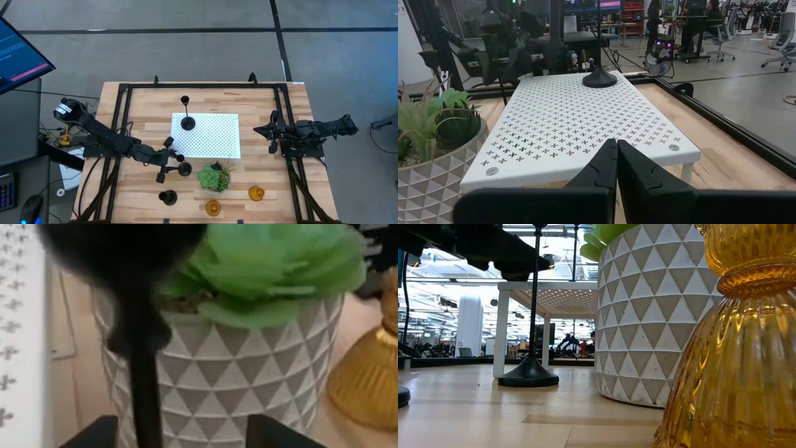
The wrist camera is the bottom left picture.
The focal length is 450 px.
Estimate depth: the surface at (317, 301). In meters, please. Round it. 0.21 meters, roughly.
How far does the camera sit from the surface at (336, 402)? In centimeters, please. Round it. The surface at (336, 402) sits about 34 centimeters away.
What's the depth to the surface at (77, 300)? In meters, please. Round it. 0.48 meters or so.
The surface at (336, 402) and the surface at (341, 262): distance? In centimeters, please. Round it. About 17 centimeters, straight-line.
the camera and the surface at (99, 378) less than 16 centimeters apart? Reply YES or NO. NO.
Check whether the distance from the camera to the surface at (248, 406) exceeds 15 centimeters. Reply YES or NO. YES.
